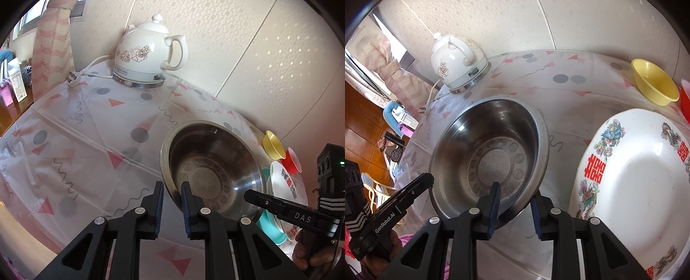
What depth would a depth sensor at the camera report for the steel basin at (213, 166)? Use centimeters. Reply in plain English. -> The steel basin at (213, 166) is at a depth of 20.8cm.
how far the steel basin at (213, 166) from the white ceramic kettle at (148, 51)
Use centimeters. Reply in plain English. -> From the steel basin at (213, 166) to the white ceramic kettle at (148, 51) it is 26.8cm.
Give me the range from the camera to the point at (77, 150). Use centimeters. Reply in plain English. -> The point at (77, 150) has a depth from the camera of 15.7cm.
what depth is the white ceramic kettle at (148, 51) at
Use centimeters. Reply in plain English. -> The white ceramic kettle at (148, 51) appears at a camera distance of 22.6cm.
